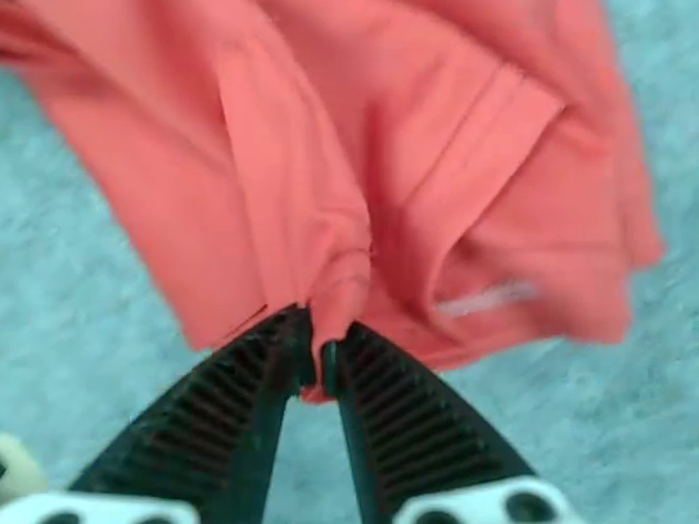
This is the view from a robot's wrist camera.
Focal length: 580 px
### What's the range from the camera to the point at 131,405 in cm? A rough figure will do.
23 centimeters

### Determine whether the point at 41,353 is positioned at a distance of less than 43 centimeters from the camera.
yep

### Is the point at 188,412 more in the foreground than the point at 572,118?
yep

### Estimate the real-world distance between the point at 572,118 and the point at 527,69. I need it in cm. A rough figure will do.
2 centimeters

